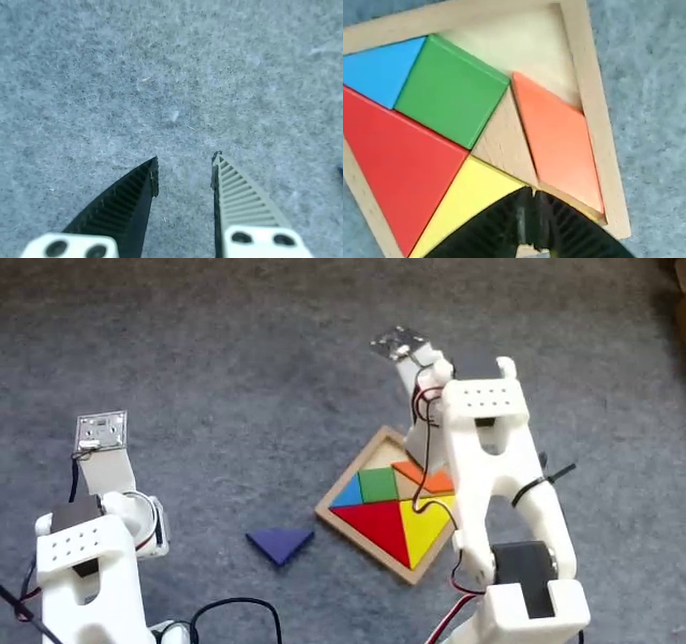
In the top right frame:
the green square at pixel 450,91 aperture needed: 4 centimetres
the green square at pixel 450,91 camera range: 14 centimetres
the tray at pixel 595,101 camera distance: 15 centimetres
